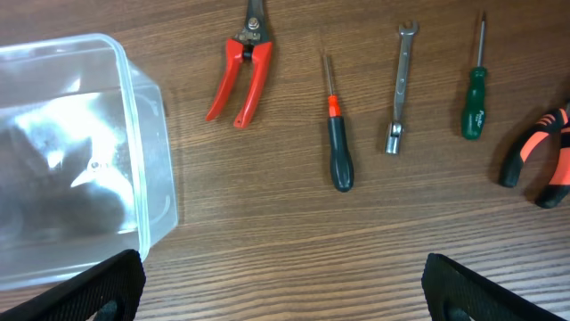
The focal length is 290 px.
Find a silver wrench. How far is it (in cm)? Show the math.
Position in the image: (406, 31)
Endpoints: (393, 153), (408, 28)
Span in pixels = √((408 − 393)² + (153 − 28)²) = 126 px
Physical span ≈ 13.8 cm
Depth = focal length × physical span / span in pixels = 290 × 13.8 / 126 = 31.8 cm
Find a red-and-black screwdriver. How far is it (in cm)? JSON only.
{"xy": [341, 161], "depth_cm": 28.8}
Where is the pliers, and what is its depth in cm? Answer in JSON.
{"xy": [250, 45], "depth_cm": 31.7}
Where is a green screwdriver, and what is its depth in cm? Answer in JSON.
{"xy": [474, 111], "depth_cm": 28.3}
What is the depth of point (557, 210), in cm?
28.4
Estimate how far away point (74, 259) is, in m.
0.315
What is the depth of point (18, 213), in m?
0.332
